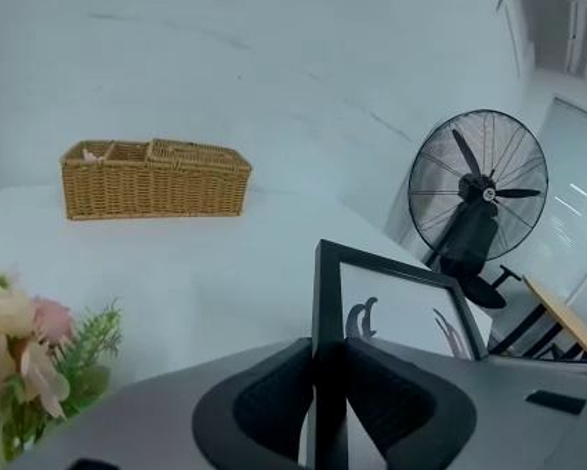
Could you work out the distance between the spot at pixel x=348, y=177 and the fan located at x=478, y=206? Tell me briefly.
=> The distance is about 67.7 cm.
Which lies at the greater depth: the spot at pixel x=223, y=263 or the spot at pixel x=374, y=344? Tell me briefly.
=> The spot at pixel x=223, y=263.
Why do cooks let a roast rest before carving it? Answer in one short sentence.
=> Resting helps the meat keep more of its juices when it is cut.
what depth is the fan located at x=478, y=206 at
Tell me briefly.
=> The camera is 74.3 cm from the fan located at x=478, y=206.
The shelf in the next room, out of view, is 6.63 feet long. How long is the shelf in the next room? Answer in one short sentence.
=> The shelf in the next room is 6.63 feet long.
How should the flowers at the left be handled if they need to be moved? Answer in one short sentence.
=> Hold them gently low down by the stems or base so the petals and leaves aren't crushed.
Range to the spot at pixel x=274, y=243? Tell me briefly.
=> It's 35.7 cm away.
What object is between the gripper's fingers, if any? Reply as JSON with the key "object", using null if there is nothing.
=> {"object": "black picture frame"}
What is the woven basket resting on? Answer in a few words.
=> On the white surface
